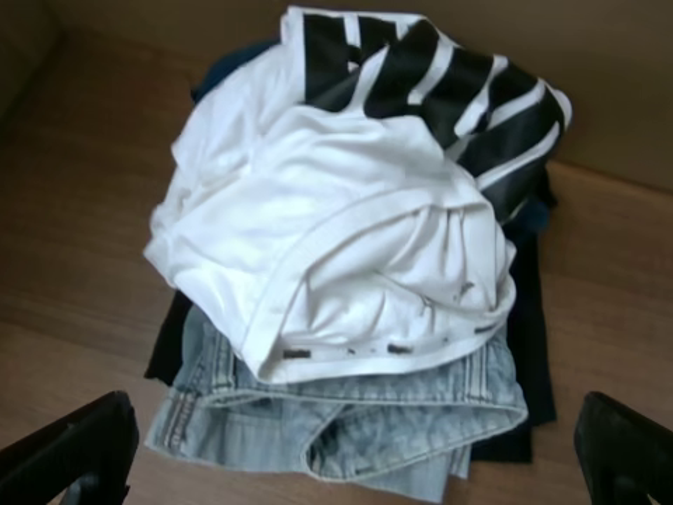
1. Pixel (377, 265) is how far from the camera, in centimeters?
23.5 centimeters
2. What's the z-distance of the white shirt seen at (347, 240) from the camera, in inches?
8.9 inches
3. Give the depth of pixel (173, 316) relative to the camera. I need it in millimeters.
345 millimeters
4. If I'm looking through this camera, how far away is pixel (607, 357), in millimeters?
338 millimeters
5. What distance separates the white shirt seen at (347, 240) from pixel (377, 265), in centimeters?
2.3 centimeters
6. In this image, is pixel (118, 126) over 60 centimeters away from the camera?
no
